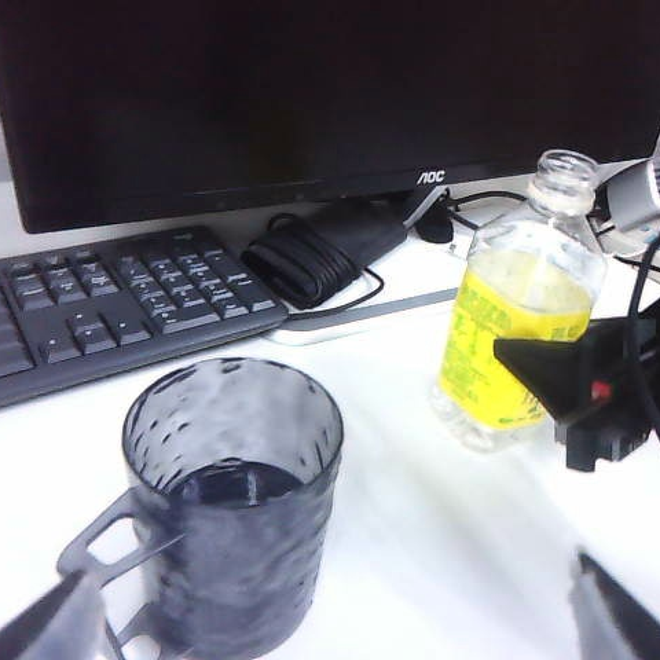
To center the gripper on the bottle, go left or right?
That's right.
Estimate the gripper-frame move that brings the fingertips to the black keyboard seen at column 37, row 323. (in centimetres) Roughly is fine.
Move 20 centimeters to the left, 9 centimeters down and 25 centimeters forward.
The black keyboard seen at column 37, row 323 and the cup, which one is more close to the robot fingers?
The closer one is the cup.
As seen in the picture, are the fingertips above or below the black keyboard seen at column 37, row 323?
The fingertips appear below the black keyboard seen at column 37, row 323 in the picture.
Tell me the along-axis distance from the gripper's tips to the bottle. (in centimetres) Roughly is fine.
Around 21 centimeters to go.
